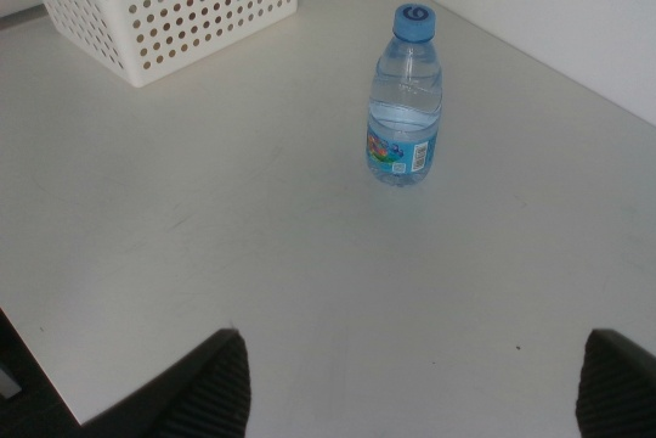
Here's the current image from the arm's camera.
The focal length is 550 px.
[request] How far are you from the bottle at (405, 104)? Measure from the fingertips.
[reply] 13.9 inches
